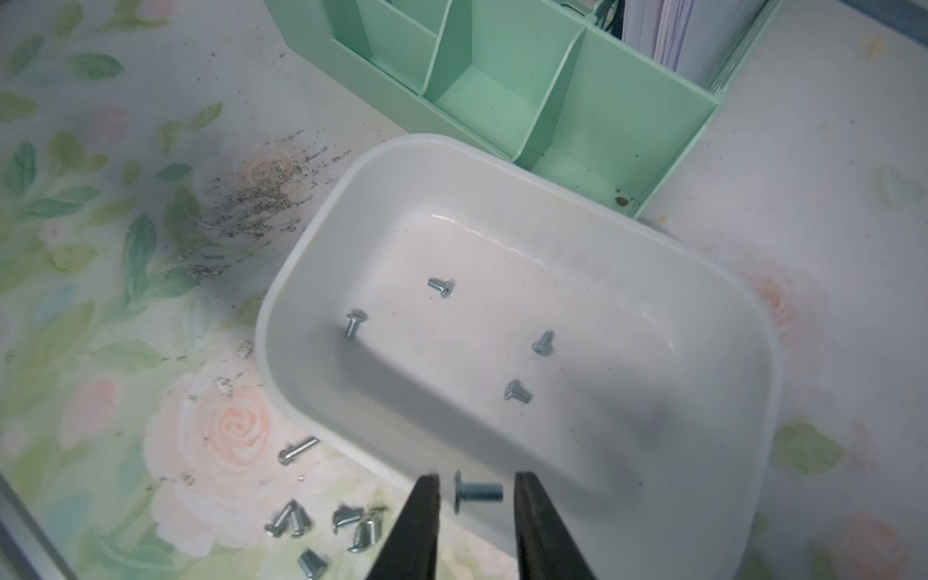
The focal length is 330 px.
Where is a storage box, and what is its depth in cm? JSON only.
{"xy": [311, 301], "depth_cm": 19.6}
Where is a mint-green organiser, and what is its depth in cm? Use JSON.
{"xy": [501, 74], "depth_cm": 24.2}
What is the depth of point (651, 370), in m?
0.22
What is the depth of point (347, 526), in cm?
20.0
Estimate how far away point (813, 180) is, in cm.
26.1
